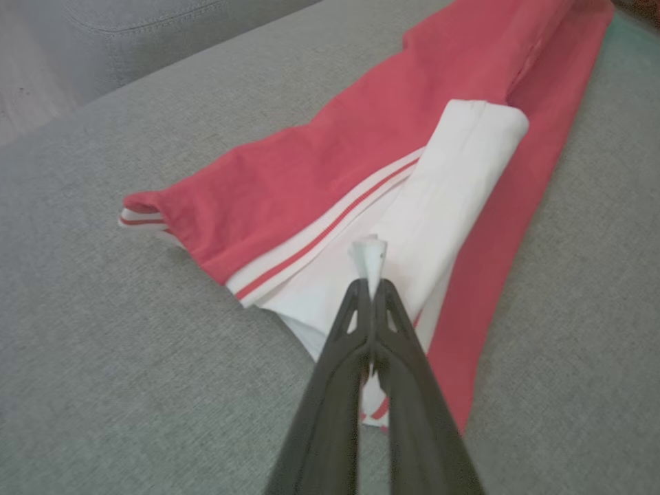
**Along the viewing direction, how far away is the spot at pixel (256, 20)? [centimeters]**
Looks like 43.3 cm.

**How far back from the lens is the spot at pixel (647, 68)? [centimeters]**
The depth is 25.9 cm.

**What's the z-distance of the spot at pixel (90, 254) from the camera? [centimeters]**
Somewhere near 18.8 cm.

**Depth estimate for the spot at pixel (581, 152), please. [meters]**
Estimated at 0.209 m.

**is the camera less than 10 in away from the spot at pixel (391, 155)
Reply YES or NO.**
YES.

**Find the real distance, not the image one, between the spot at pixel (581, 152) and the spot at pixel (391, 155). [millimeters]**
Just about 135 mm.

